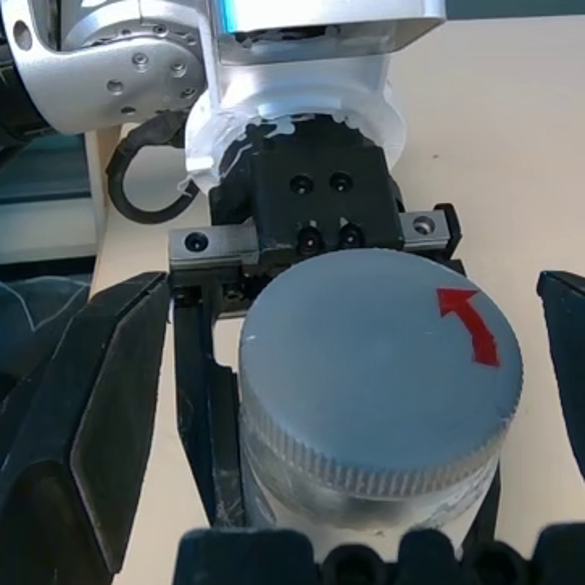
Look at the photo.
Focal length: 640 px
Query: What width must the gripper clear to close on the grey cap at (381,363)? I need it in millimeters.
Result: 47 millimeters
